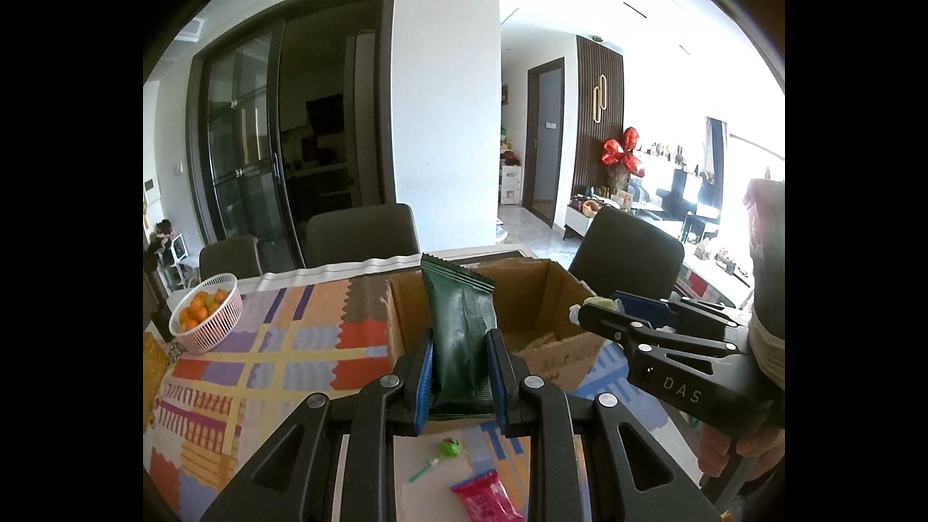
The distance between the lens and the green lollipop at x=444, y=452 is 232 millimetres.
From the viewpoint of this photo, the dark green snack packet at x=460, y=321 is 122 millimetres away.
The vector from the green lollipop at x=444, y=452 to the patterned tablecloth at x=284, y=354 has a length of 340 millimetres.
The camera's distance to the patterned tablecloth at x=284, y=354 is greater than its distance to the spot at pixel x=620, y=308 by 201 millimetres.
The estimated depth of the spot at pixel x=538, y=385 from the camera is 74 millimetres.
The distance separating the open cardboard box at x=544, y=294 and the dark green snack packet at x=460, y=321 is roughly 278 millimetres.
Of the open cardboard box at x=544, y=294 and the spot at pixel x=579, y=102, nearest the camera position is the open cardboard box at x=544, y=294.
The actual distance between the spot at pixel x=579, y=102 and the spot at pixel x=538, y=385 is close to 2683 millimetres.
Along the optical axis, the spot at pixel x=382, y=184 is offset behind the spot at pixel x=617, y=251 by 603 millimetres.
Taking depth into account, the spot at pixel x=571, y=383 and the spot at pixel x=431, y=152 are 1268 millimetres apart.
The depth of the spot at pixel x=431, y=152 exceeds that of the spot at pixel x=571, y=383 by 942 millimetres.
